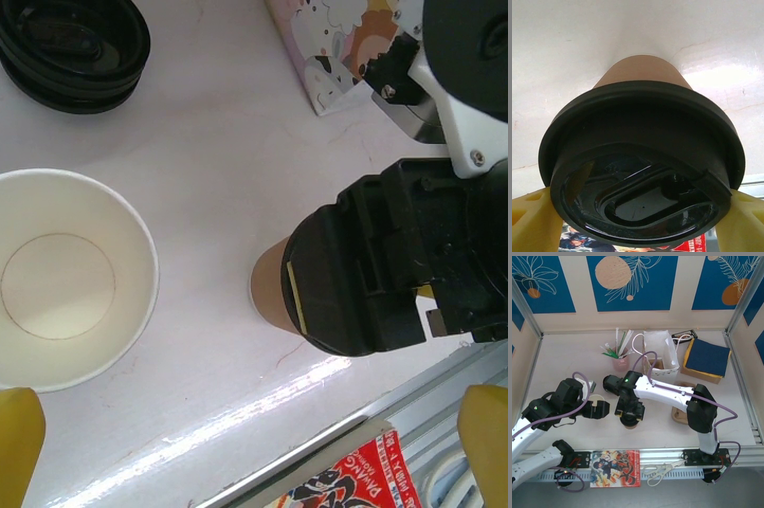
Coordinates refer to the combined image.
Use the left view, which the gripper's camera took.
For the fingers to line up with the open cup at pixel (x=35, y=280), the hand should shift twelve centimetres to the left.
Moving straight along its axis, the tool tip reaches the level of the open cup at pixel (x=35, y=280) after fourteen centimetres.
